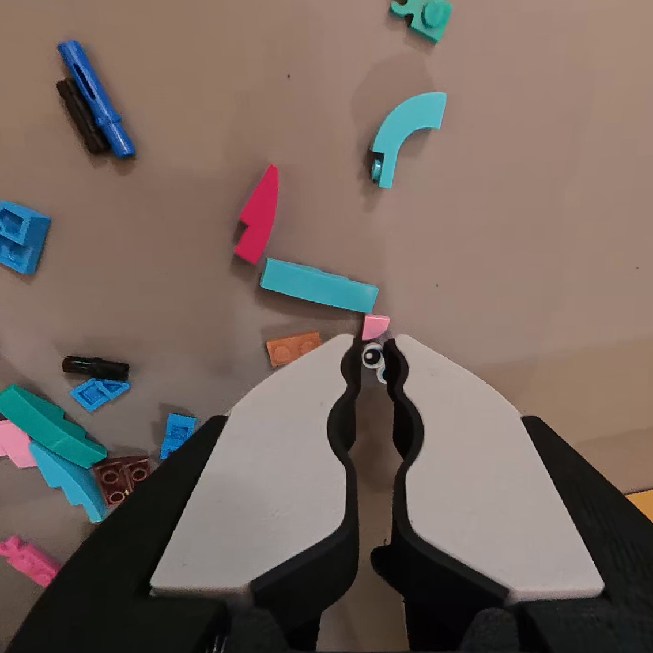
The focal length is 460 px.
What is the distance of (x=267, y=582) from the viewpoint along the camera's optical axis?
0.206ft

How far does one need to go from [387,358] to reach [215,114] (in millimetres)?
77

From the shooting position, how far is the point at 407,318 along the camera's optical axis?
14.6 centimetres

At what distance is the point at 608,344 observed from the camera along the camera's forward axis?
15.3cm

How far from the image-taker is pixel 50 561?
16.9 centimetres

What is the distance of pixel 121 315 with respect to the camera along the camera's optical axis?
0.465 feet

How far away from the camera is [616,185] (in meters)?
0.13

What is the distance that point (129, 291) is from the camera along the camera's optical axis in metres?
0.14

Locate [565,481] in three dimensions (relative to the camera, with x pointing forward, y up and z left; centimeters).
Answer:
(7.4, -2.7, -4.1)

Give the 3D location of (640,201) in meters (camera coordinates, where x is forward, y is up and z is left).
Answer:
(0.136, 0.038, -0.097)

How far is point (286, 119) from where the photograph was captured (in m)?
0.13

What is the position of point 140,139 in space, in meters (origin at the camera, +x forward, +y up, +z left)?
(0.127, 0.046, 0.045)

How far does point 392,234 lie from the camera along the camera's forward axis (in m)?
0.14
